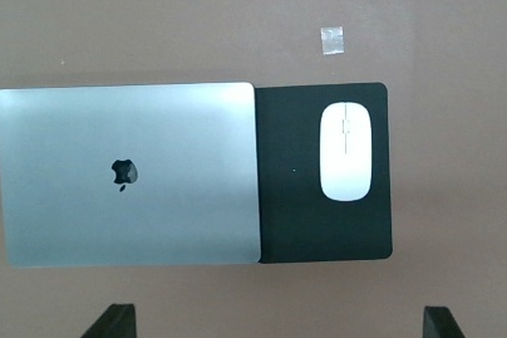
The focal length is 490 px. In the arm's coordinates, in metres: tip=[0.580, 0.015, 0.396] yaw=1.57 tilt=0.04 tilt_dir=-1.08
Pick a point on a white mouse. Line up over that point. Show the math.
White mouse: pixel (345, 137)
Going straight down, the gripper lands at: (315, 150)
Error right in the picture ≈ 0.035 m
Error up in the picture ≈ 0.014 m
Picture right, in the arm's axes = (cos(yaw), sin(yaw)) = (cos(1.57), sin(1.57)) = (0.001, 1.000)
Picture up, in the arm's axes = (-sin(yaw), cos(yaw)) = (-1.000, 0.001)
Move = error right × picture right + error up × picture up = 0.035 × (0.001, 1.000) + 0.014 × (-1.000, 0.001) = (-0.014, 0.035) m
New position = tip + move = (0.580, 0.015) + (-0.014, 0.035) = (0.566, 0.050) m
Distance to move = √((-0.014)² + 0.035²) = 0.038 m
Lined up to begin with (within 0.02 m)? 0.038 ≥ 0.02, so no
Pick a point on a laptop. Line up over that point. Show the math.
Laptop: pixel (122, 175)
Going straight down, the gripper lands at: (315, 150)
Error right in the picture ≈ -0.222 m
Error up in the picture ≈ -0.023 m
Picture right, in the arm's axes = (cos(yaw), sin(yaw)) = (cos(1.57), sin(1.57)) = (0.001, 1.000)
Picture up, in the arm's axes = (-sin(yaw), cos(yaw)) = (-1.000, 0.001)
Move = error right × picture right + error up × picture up = -0.222 × (0.001, 1.000) + (-0.023) × (-1.000, 0.001) = (0.023, -0.222) m
New position = tip + move = (0.580, 0.015) + (0.023, -0.222) = (0.603, -0.207) m
Distance to move = √(0.023² + (-0.222)²) = 0.223 m
Lined up to begin with (within 0.02 m)? 0.223 ≥ 0.02, so no
